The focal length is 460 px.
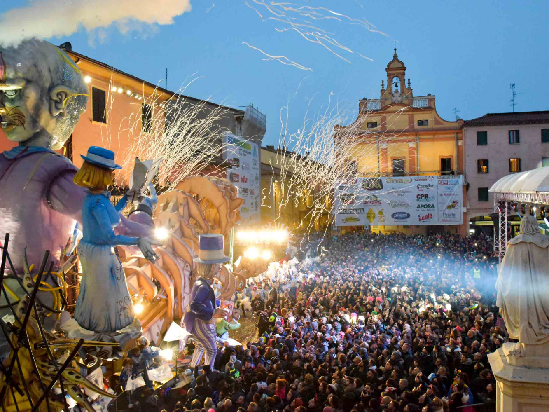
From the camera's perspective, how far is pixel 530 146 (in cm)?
3127

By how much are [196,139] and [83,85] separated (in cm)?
1429

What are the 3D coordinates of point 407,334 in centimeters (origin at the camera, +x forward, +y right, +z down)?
(859, 252, 244)

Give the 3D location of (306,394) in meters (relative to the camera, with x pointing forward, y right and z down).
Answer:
(5.99, 0.42, 2.47)

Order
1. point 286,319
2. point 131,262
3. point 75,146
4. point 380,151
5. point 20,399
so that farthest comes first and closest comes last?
point 380,151
point 75,146
point 286,319
point 131,262
point 20,399

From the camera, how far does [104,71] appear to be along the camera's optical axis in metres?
14.9

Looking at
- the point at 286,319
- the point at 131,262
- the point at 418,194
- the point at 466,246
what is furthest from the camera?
the point at 418,194

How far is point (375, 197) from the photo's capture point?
2741 cm

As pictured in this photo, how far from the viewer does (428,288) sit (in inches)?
525

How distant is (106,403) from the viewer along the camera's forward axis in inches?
171

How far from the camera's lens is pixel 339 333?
8851 mm

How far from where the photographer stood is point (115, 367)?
3783mm

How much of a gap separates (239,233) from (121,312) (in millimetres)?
13504

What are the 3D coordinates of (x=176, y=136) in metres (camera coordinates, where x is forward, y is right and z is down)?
(18.79, -3.99, -2.82)

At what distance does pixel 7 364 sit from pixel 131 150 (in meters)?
13.8

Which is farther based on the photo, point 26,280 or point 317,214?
point 317,214

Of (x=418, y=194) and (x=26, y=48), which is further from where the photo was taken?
(x=418, y=194)

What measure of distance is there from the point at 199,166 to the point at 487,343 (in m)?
14.8

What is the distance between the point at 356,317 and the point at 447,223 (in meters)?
18.8

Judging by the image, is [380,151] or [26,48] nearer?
[26,48]

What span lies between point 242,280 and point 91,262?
25.6 feet

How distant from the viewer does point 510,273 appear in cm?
443

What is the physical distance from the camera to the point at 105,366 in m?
3.76
